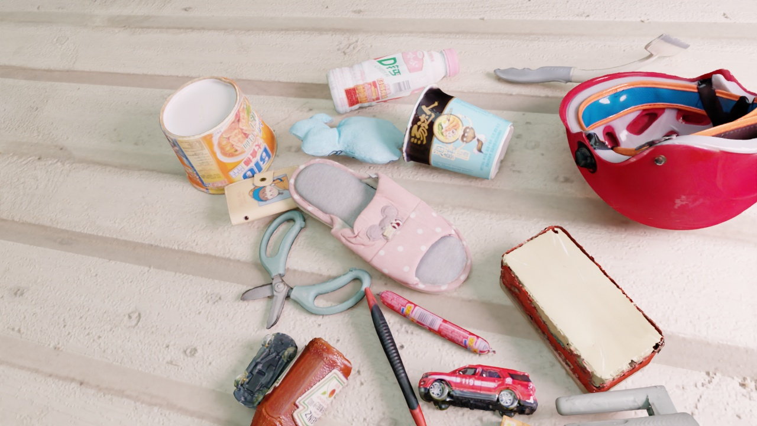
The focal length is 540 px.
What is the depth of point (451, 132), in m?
0.66
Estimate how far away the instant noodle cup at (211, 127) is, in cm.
79.7
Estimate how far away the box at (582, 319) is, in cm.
57.3
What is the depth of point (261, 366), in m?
0.61
